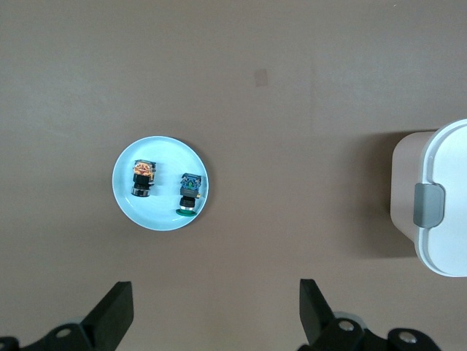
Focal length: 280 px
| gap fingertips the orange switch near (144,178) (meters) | 0.399 |
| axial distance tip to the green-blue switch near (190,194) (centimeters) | 36.5 |
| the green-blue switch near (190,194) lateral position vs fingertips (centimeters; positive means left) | +7.4 |
